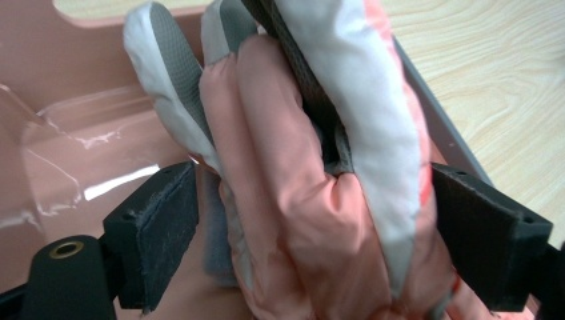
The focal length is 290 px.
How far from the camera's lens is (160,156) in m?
0.182

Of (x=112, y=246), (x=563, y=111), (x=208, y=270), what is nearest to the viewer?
(x=112, y=246)

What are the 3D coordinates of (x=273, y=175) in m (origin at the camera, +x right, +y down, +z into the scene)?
(-0.002, 0.004, 0.073)

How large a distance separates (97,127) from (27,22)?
0.065 m

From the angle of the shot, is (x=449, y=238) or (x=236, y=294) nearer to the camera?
(x=449, y=238)

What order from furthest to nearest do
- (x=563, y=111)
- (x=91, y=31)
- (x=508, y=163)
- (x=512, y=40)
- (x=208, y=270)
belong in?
(x=512, y=40), (x=563, y=111), (x=508, y=163), (x=208, y=270), (x=91, y=31)

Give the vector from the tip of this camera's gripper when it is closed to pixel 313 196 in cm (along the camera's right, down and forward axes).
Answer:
(-0.3, 0.2, -4.3)

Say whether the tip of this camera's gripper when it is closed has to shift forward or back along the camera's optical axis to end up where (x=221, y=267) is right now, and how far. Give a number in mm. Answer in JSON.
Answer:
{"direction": "forward", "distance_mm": 47}

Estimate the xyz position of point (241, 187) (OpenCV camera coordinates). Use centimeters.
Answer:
(-1.1, 0.8, 8.2)

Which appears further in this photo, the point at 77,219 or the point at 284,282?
the point at 77,219

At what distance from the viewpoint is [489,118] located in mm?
288

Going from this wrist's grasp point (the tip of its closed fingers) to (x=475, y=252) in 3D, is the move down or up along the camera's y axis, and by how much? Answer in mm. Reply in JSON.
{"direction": "down", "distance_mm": 17}

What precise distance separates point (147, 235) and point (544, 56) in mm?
490

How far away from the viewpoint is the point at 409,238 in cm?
7.2

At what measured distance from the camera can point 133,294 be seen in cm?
6.8

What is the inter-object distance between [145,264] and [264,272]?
1.23 inches

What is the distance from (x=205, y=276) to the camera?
0.166 metres

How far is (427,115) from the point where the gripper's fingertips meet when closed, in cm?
7.1

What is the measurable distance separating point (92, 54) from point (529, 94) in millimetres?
417

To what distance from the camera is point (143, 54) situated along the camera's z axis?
0.281ft

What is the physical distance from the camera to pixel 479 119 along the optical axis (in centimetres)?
28.2

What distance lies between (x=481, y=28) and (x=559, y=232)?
0.239 meters

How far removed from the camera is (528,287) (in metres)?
0.066

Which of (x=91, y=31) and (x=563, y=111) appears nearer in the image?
(x=91, y=31)

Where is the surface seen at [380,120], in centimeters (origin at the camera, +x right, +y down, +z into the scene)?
(2.3, -0.9, 6.8)

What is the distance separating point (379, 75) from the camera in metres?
0.066

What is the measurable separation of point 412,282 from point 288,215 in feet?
0.119
